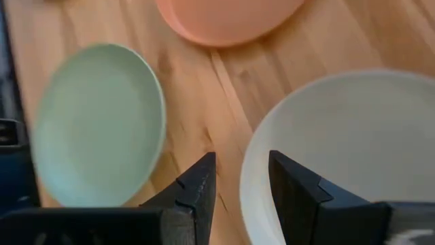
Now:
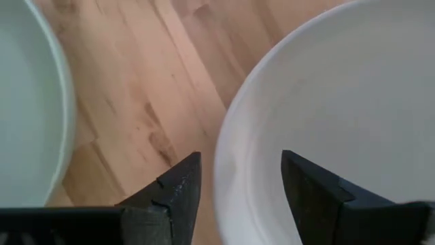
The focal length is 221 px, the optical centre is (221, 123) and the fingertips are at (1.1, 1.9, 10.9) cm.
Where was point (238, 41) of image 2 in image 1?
[263, 92]
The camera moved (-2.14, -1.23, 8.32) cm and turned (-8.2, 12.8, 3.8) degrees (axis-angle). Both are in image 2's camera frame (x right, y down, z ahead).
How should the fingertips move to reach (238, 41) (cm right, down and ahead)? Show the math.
Same point in image 1: (263, 92)
Lens distortion: small
Corrected for the turn = (263, 92) rotated by (8.2, -12.8, -3.8) degrees = (210, 58)
Disparity in x = 210 - 238 = -28 px
Pixels from centre = 210 - 221 = -11 px
Depth = (focal length × move right - pixels from centre × move ahead) / disparity = (221 × (-2.14) - (-11) × 8.32) / (-28) = (-472.94 - (-91.52)) / (-28) = -381.42 / (-28) = 13.6 cm
Right of the camera = (x - centre x) × depth / focal length = (238 - 221) × 13.6 / 221 = 1.0 cm
Down from the camera = (y - centre y) × depth / focal length = (41 - 123) × 13.6 / 221 = -5.0 cm
Offset = (right, down, depth) - fingertips = (1.0, -5.0, 13.6) - (1.1, 1.9, 10.9) = (-0.1, -6.9, 2.7) cm
Would closing now pinch that exact spot? no
